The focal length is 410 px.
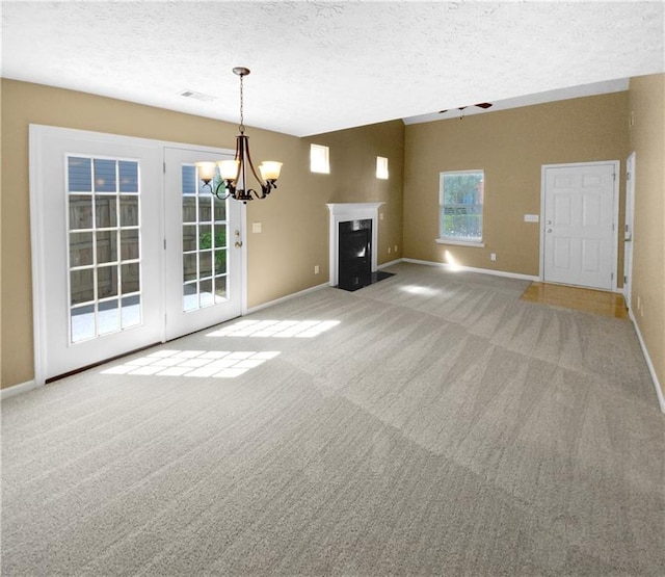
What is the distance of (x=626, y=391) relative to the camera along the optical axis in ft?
10.1

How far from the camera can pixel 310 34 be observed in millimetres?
2279

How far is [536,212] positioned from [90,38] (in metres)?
6.96

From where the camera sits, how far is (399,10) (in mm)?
2006

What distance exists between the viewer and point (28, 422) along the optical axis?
2.69m

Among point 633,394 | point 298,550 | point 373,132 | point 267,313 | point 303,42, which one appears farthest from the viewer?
point 373,132

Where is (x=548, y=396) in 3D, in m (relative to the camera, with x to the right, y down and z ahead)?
(1.60, 0.80, 3.02)

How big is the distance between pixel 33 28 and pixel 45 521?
249 cm

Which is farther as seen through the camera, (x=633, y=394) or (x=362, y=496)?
(x=633, y=394)

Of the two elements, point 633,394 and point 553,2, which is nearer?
point 553,2

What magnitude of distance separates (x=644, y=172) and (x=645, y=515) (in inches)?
142

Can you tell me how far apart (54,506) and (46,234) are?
7.01 ft

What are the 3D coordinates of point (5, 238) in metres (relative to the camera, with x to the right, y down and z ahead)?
(-2.41, -0.37, 2.99)

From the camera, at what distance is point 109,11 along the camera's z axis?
201cm

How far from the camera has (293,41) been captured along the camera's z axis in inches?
93.0

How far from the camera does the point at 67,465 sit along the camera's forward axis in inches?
88.5

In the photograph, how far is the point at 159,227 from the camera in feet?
13.2

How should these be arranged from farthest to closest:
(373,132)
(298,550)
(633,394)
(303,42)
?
(373,132) > (633,394) > (303,42) > (298,550)

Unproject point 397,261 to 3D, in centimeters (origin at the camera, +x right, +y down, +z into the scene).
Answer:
(146, -61, 914)

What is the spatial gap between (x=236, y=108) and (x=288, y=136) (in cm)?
163

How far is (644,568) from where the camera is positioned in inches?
62.2

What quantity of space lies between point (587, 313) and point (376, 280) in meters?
3.29
